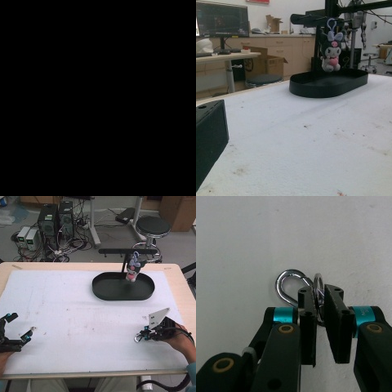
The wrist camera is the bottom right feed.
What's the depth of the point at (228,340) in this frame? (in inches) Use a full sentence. The z-distance from the camera to the point at (228,340) is 4.6 in.
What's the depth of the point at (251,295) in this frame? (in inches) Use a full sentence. The z-distance from the camera to the point at (251,295) is 4.9 in.
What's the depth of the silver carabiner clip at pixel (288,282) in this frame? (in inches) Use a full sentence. The z-distance from the camera to the silver carabiner clip at pixel (288,282) is 5.0 in.
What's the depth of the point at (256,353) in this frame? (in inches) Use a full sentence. The z-distance from the camera to the point at (256,353) is 2.6 in.
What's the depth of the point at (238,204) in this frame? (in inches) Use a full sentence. The z-distance from the camera to the point at (238,204) is 5.6 in.
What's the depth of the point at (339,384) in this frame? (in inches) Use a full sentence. The z-distance from the camera to the point at (339,384) is 4.5 in.
